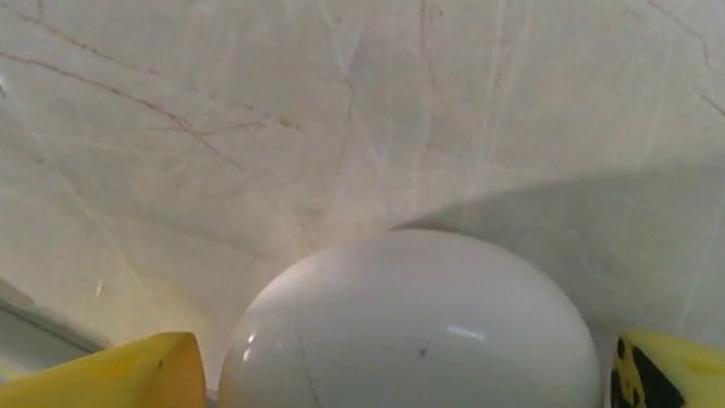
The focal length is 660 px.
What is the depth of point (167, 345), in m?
0.08
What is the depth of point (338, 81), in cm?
7.6
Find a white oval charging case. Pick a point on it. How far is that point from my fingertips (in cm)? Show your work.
Where the fingertips would meet: at (406, 367), depth ≈ 9.3 cm
White oval charging case: at (413, 377), depth ≈ 7.6 cm
Forward = object depth - fingertip depth = 7.6 - 9.3 = -1.7 cm
Right of the fingertips ≈ 0.0 cm
Down from the fingertips ≈ -0.5 cm
Total distance = sqrt(forward^2 + right^2 + down^2) = sqrt((-1.7)^2 + 0.0^2 + (-0.5)^2) = 1.8 cm
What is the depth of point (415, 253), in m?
0.08
